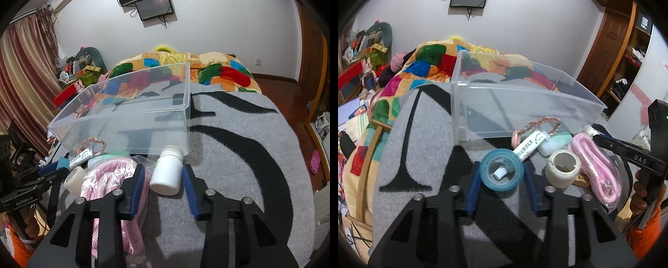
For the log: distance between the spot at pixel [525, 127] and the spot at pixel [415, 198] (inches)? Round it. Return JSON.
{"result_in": 5}
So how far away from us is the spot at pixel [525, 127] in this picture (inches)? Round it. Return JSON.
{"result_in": 6}
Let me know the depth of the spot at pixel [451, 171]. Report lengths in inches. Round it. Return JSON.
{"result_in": 5}
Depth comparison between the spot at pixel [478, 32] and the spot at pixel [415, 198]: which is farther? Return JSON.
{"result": "spot at pixel [478, 32]"}
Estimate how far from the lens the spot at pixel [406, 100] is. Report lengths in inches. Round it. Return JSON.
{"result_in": 7}
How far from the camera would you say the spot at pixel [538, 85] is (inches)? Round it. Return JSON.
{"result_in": 12}
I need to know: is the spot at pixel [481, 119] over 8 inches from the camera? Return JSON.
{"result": false}
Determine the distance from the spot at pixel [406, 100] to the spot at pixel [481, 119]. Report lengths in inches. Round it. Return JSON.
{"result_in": 7}
